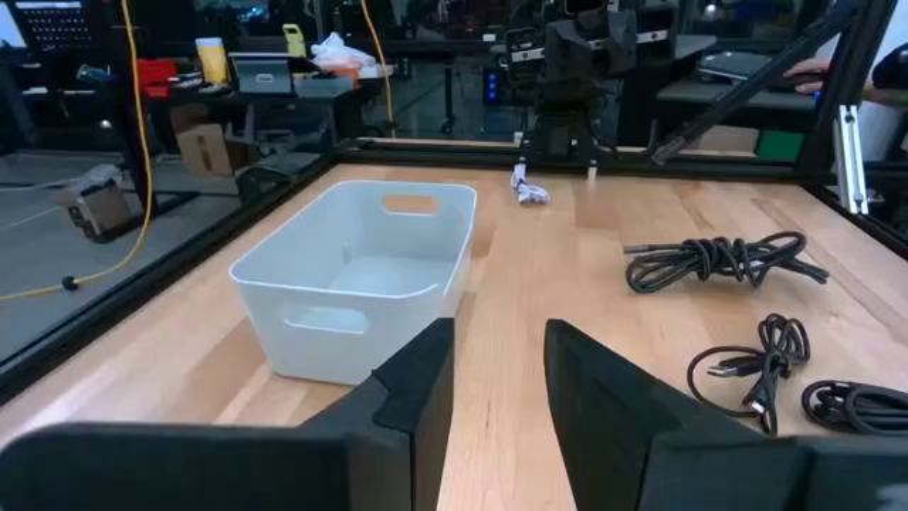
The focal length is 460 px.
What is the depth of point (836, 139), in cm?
64.2
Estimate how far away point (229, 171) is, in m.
3.72
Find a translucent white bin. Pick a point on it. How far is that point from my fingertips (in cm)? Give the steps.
Where the fingertips would meet: pixel (500, 340), depth ~ 11.0 cm
Translucent white bin: pixel (362, 277), depth ~ 45.8 cm
Ahead = object depth - fingertip depth = 45.8 - 11.0 = 34.8 cm
Right of the fingertips ~ -10.5 cm
Down from the fingertips ~ -0.2 cm
Distance = sqrt(ahead**2 + right**2 + down**2) = sqrt(34.8**2 + (-10.5)**2 + (-0.2)**2) = 36.4 cm
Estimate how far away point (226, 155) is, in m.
3.68
